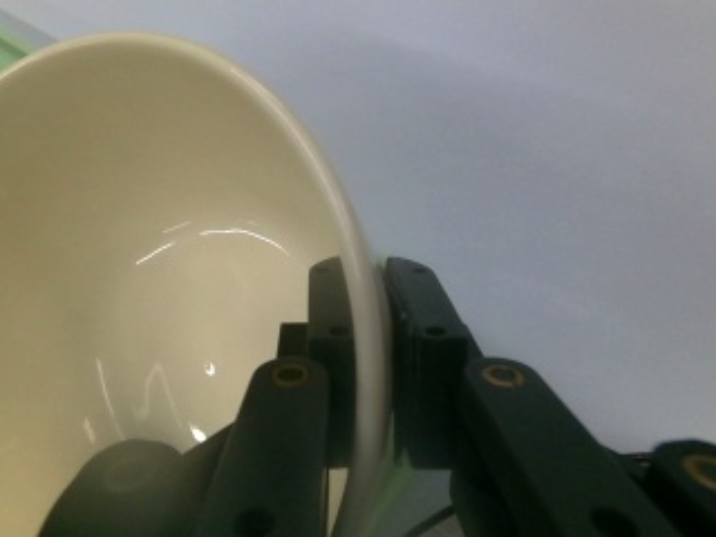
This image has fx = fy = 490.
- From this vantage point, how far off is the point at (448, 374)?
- ~8 cm
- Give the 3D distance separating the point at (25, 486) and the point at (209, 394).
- ~7 cm
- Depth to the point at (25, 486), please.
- ~13 cm
